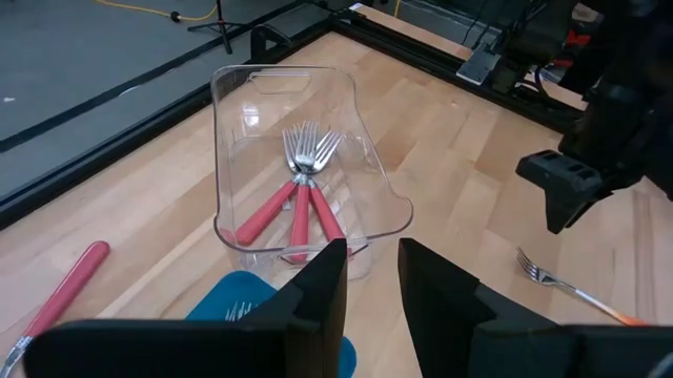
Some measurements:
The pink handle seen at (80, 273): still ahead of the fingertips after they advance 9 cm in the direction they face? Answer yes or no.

Yes.

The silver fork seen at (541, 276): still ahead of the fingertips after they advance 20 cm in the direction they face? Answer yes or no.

Yes.

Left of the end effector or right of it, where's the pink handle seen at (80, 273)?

left

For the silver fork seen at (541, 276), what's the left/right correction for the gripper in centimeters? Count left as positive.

-22.9

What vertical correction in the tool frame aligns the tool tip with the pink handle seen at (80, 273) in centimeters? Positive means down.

12.6

